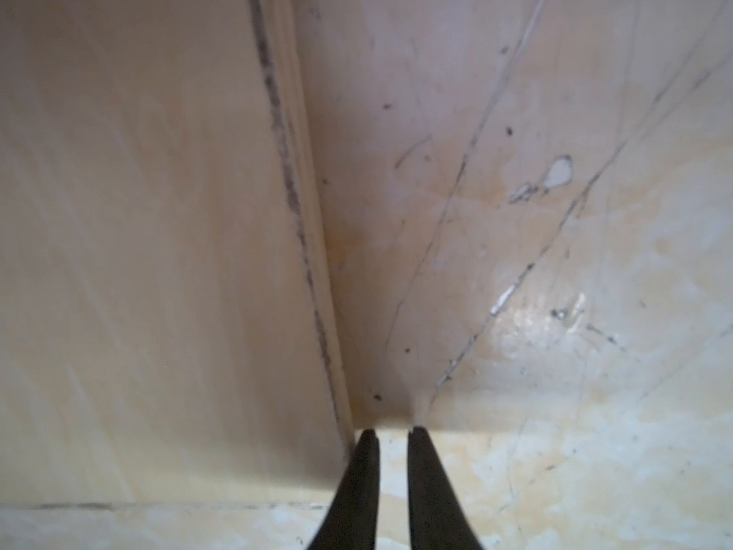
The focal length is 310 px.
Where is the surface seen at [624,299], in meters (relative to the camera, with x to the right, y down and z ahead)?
(0.070, 0.006, 0.078)

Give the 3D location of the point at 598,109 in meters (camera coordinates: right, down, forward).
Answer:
(0.052, -0.034, 0.064)

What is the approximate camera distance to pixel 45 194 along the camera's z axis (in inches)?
3.03

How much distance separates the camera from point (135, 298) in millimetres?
83

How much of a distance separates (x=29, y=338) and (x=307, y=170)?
90 mm

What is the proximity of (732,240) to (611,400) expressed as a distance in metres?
0.051

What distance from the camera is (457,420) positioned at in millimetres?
99

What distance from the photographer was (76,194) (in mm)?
76

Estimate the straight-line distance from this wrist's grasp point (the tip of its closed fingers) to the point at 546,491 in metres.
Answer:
0.061

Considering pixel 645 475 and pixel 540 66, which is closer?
pixel 540 66

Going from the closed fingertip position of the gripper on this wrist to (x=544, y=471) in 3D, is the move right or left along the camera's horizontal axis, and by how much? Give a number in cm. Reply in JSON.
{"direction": "right", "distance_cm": 5.4}

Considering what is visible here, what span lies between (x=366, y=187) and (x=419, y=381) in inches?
2.24

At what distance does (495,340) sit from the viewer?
8.7 centimetres

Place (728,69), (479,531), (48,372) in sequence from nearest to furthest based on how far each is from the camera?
1. (728,69)
2. (48,372)
3. (479,531)

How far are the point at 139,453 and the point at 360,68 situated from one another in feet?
0.404

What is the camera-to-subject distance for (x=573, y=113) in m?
0.065

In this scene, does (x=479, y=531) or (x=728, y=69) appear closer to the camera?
(x=728, y=69)

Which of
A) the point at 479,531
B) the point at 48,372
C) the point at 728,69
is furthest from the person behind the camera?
the point at 479,531

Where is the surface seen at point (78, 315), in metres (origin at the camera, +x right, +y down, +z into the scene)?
(-0.074, 0.010, 0.087)

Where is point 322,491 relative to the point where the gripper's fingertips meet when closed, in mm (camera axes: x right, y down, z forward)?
(-22, 17, 8)

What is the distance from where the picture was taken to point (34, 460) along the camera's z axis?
11.3cm

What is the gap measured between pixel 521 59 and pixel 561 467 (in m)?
0.116

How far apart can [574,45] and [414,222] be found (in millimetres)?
48

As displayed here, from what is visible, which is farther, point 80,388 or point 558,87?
point 80,388

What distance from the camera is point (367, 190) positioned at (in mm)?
77

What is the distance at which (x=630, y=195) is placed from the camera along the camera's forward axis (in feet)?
0.228

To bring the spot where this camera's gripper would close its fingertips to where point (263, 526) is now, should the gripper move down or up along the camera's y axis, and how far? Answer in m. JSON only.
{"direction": "down", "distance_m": 0.046}
